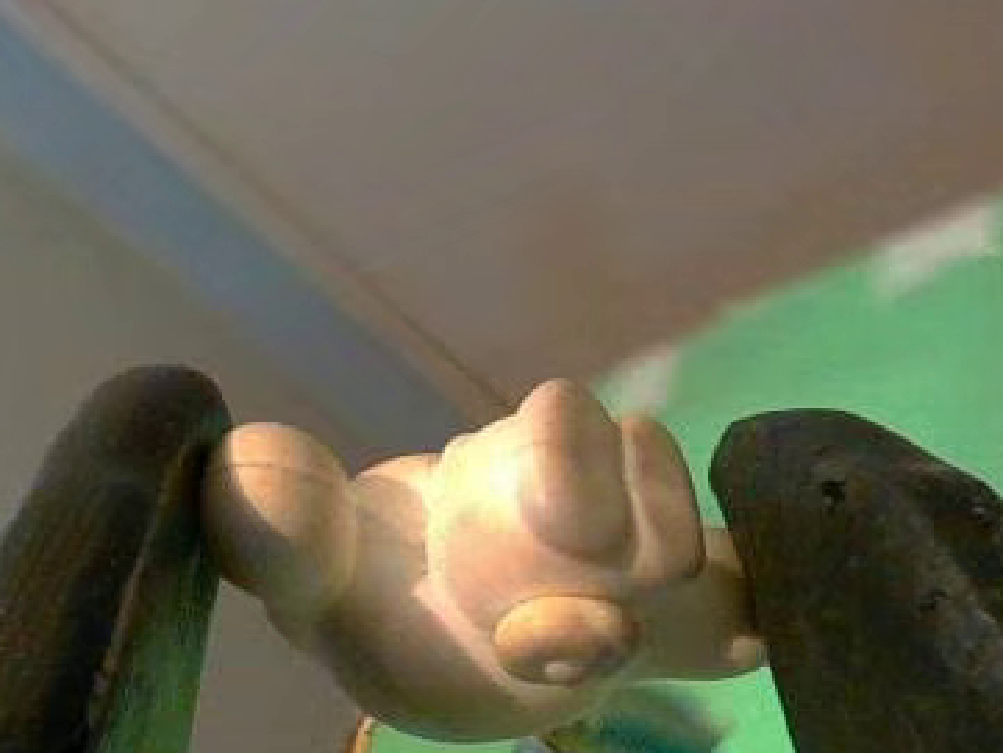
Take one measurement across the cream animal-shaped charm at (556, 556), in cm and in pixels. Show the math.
Physical span ≈ 4.1 cm
Endpoints: (255, 598), (726, 533)
Span in the image = √((726 - 255)² + (598 - 533)²) = 475 px
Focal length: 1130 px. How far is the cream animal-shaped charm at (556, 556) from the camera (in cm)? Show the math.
Depth = focal length × physical span / span in the image = 1130 × 4.1 / 475 = 9.8 cm
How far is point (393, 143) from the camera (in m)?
0.882
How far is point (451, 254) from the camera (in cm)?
92.5
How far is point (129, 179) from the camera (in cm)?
94.2
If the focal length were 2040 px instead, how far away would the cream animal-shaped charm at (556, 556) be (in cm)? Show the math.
Depth = focal length × physical span / span in the image = 2040 × 4.1 / 475 = 17.6 cm
